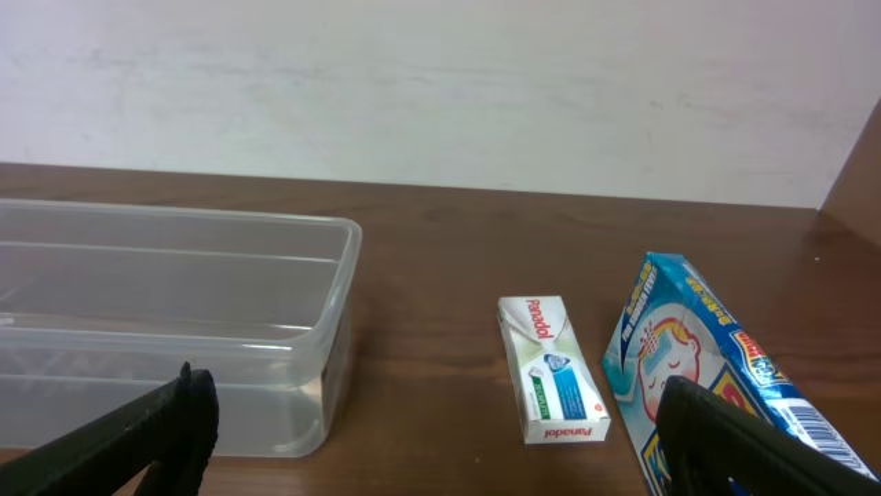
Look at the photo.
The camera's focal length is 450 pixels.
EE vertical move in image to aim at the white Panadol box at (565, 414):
down
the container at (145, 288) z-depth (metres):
0.339
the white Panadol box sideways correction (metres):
right 0.077
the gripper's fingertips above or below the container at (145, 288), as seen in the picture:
below
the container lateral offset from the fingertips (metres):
left 0.224
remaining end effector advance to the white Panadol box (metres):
0.133
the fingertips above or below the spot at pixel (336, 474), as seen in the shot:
above
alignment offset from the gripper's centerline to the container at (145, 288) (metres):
left 0.224, then down 0.099
